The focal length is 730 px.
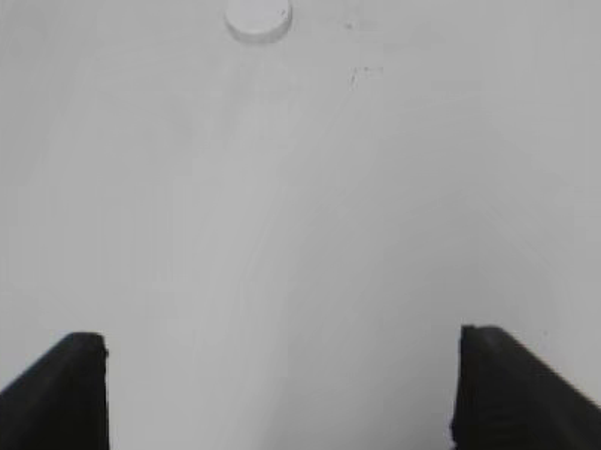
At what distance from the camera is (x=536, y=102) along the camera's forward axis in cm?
41.2

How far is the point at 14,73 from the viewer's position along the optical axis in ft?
1.39

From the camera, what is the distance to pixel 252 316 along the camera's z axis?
1.166ft

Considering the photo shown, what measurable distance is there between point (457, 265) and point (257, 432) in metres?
0.13

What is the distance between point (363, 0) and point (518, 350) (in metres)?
0.37

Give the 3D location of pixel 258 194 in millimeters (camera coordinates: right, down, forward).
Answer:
(-22, -16, 386)

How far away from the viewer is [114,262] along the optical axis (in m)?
0.37

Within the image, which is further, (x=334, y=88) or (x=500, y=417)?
(x=334, y=88)

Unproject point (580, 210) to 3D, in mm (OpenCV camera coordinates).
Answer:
(144, -7, 381)

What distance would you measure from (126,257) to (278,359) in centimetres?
9.5

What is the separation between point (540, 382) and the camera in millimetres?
98

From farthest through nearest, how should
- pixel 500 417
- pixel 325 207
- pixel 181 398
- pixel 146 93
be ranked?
pixel 146 93 > pixel 325 207 > pixel 181 398 > pixel 500 417

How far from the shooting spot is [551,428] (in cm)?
8.7

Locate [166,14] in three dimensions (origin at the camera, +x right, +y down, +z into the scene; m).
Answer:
(-0.081, -0.127, 0.443)

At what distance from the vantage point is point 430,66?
42.4 centimetres

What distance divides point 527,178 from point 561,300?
69 mm

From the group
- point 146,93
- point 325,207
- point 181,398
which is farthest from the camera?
point 146,93

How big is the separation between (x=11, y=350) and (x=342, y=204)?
17.8 centimetres

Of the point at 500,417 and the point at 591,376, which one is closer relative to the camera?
the point at 500,417

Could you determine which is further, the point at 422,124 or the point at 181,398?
the point at 422,124

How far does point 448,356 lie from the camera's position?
13.61 inches

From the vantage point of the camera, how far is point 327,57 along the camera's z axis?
42.8 cm
